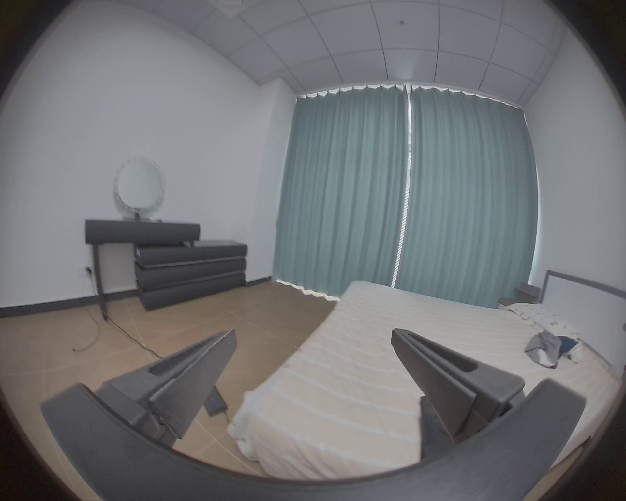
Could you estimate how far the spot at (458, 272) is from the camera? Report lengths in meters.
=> ~1.449m.
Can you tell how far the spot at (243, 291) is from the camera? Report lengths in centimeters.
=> ~194.3cm.
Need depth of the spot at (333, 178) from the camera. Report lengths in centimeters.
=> ~200.3cm.
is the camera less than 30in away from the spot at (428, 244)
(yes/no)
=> No.
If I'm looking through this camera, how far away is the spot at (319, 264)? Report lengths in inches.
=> ~85.6in.
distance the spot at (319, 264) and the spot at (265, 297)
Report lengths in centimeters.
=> ~78.9cm.
